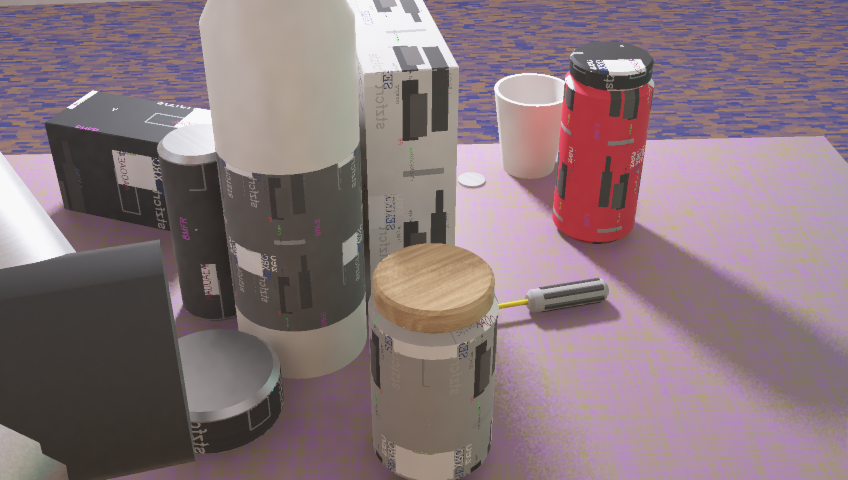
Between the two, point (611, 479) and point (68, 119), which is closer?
point (611, 479)

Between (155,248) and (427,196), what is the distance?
0.281 m

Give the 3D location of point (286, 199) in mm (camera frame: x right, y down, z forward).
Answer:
(-80, -24, 571)

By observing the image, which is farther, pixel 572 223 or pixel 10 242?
pixel 572 223

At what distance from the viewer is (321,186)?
574mm

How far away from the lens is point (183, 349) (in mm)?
618

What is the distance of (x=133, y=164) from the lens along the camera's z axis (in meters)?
0.770

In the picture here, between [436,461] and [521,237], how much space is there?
27.8 centimetres

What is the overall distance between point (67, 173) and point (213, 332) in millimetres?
255

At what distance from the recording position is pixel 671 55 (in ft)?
10.082

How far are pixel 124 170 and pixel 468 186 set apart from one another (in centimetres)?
28.8

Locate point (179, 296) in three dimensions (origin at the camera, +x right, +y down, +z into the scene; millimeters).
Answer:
(-181, 42, 722)

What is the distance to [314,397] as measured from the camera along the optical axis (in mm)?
632

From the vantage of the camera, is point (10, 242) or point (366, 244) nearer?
point (10, 242)

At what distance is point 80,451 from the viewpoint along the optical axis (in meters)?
0.365

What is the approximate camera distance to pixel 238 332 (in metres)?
0.632

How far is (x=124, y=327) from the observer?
363 mm
